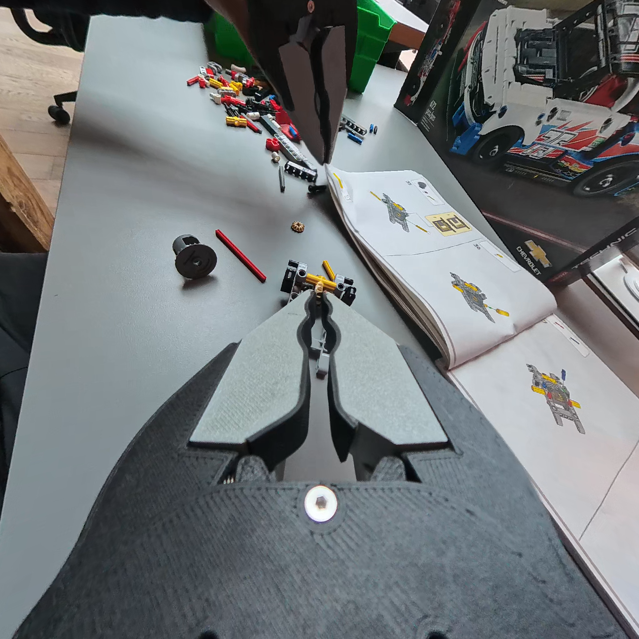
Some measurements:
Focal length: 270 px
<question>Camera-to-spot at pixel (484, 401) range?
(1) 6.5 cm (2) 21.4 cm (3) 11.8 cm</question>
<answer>2</answer>
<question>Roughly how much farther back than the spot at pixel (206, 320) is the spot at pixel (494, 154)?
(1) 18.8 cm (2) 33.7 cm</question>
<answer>1</answer>
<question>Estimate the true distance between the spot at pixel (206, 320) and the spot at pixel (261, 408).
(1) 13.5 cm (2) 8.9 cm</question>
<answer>1</answer>
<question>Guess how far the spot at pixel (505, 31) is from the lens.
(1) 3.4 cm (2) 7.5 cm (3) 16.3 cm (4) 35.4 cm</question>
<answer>4</answer>
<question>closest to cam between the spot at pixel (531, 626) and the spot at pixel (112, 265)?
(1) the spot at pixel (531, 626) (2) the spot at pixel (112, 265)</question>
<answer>1</answer>
